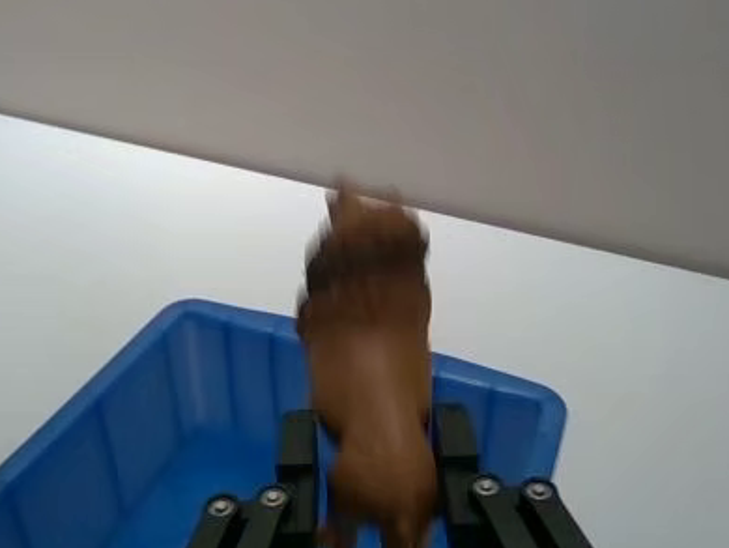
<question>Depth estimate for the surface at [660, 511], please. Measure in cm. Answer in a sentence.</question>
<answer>Measured from the camera, the surface at [660, 511] is 33.5 centimetres away.</answer>
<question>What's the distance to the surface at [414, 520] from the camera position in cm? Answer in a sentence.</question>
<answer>The surface at [414, 520] appears at a camera distance of 14.9 centimetres.</answer>
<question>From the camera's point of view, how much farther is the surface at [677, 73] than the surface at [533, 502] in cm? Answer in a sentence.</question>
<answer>Seen from the camera, the surface at [677, 73] lies further off than the surface at [533, 502] by about 30.7 centimetres.</answer>
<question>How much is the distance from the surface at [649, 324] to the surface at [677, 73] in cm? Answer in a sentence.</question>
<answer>In the real scene, the surface at [649, 324] and the surface at [677, 73] are separated by 15.5 centimetres, point to point.</answer>
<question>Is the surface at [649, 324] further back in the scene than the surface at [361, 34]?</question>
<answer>No.</answer>
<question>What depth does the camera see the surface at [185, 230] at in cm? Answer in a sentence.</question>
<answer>The surface at [185, 230] sits 53.0 centimetres from the camera.</answer>
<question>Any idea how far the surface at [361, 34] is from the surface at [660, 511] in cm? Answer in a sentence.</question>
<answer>The actual distance between the surface at [361, 34] and the surface at [660, 511] is close to 36.1 centimetres.</answer>
